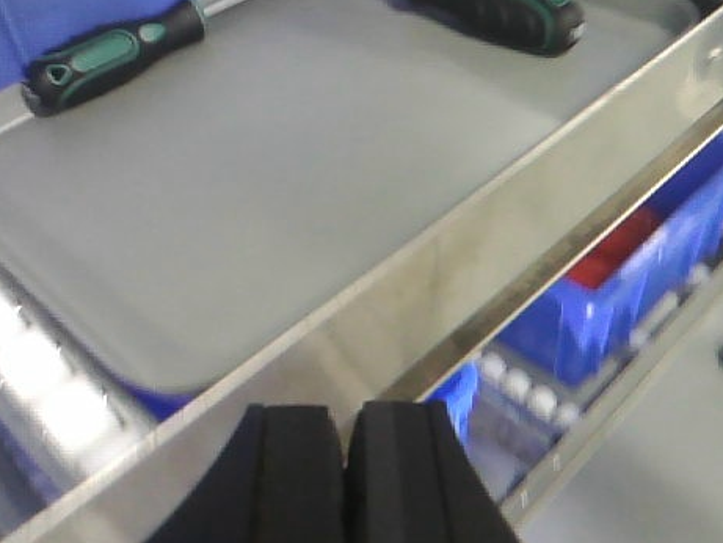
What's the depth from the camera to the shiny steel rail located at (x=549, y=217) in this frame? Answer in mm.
Looks like 349mm.
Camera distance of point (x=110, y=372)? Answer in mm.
Looks like 289mm.
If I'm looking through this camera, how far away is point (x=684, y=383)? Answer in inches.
57.3in from the camera.
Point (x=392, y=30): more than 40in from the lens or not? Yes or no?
No.
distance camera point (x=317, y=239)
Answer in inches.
Estimated at 13.0in.
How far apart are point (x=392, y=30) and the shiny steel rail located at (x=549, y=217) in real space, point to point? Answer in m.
The distance is about 0.167m.
